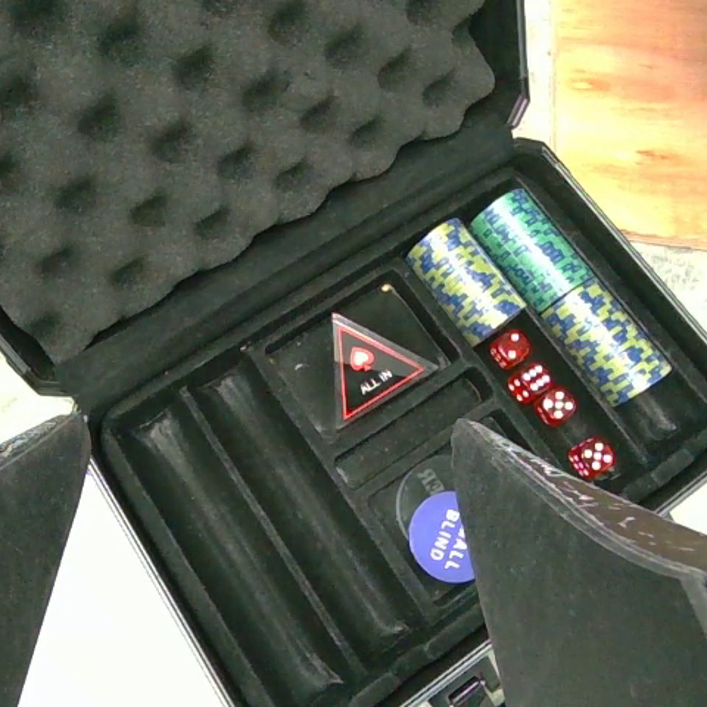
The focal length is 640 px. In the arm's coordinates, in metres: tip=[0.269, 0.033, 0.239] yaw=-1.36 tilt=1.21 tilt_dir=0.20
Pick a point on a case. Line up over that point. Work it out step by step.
Case: at (257, 489)
Spot straight below the gripper: (265, 511)
Error right in the picture ≈ -0.005 m
Error up in the picture ≈ 0.011 m
Picture right, in the arm's axes = (cos(yaw), sin(yaw)) = (cos(-1.36), sin(-1.36)) = (0.209, -0.978)
Picture up, in the arm's axes = (-sin(yaw), cos(yaw)) = (0.978, 0.209)
Move = error right × picture right + error up × picture up = -0.005 × (0.209, -0.978) + 0.011 × (0.978, 0.209) = (0.010, 0.007) m
New position = tip + move = (0.269, 0.033) + (0.010, 0.007) = (0.279, 0.040) m
Length of the move = √(0.010² + 0.007²) = 0.012 m
Lined up already (within 0.02 m)? 0.012 < 0.02, so yes
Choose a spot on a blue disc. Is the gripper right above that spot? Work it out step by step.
Blue disc: at (435, 529)
Spot straight below the gripper: (265, 511)
Error right in the picture ≈ 0.091 m
Error up in the picture ≈ -0.008 m
Picture right, in the arm's axes = (cos(yaw), sin(yaw)) = (cos(-1.36), sin(-1.36)) = (0.209, -0.978)
Picture up, in the arm's axes = (-sin(yaw), cos(yaw)) = (0.978, 0.209)
Move = error right × picture right + error up × picture up = 0.091 × (0.209, -0.978) + (-0.008) × (0.978, 0.209) = (0.011, -0.091) m
New position = tip + move = (0.269, 0.033) + (0.011, -0.091) = (0.280, -0.058) m
Length of the move = √(0.011² + (-0.091)²) = 0.092 m
Lined up (within 0.02 m)? 0.092 ≥ 0.02, so no
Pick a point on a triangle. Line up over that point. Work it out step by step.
Triangle: at (379, 368)
Spot straight below the gripper: (265, 511)
Error right in the picture ≈ 0.064 m
Error up in the picture ≈ 0.083 m
Picture right, in the arm's axes = (cos(yaw), sin(yaw)) = (cos(-1.36), sin(-1.36)) = (0.209, -0.978)
Picture up, in the arm's axes = (-sin(yaw), cos(yaw)) = (0.978, 0.209)
Move = error right × picture right + error up × picture up = 0.064 × (0.209, -0.978) + 0.083 × (0.978, 0.209) = (0.095, -0.045) m
New position = tip + move = (0.269, 0.033) + (0.095, -0.045) = (0.364, -0.012) m
Length of the move = √(0.095² + (-0.045)²) = 0.105 m
Lined up already (within 0.02 m)? 0.105 ≥ 0.02, so no
